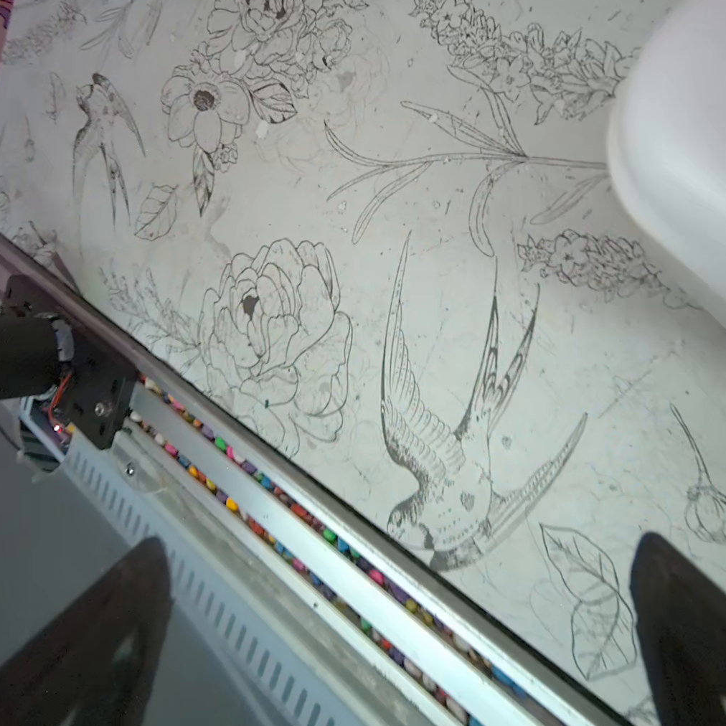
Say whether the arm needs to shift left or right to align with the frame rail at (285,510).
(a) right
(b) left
b
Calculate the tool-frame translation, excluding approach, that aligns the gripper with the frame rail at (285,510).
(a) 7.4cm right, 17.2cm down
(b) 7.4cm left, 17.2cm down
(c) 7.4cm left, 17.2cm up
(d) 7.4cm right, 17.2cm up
b
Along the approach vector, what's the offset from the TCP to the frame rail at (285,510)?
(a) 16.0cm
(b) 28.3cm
a
